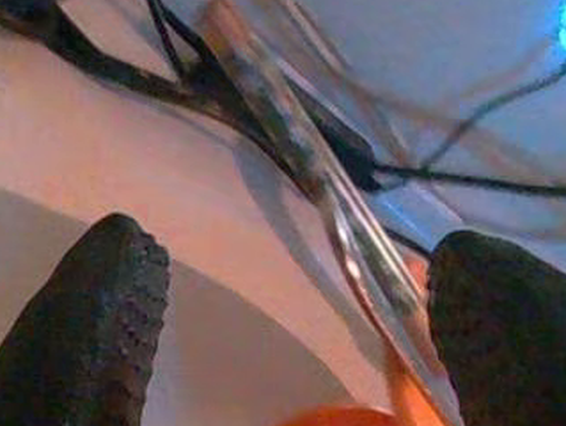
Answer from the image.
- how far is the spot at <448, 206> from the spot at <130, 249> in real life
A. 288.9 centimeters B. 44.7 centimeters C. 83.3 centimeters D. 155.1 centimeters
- B
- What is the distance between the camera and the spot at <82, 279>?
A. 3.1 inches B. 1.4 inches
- A
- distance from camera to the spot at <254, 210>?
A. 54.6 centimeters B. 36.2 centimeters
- B
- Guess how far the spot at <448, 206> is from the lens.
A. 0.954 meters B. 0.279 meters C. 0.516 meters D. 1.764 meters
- C
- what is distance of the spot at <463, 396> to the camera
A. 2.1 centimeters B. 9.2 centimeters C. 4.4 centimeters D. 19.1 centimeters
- B
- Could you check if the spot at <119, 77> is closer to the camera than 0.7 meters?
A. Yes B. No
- A
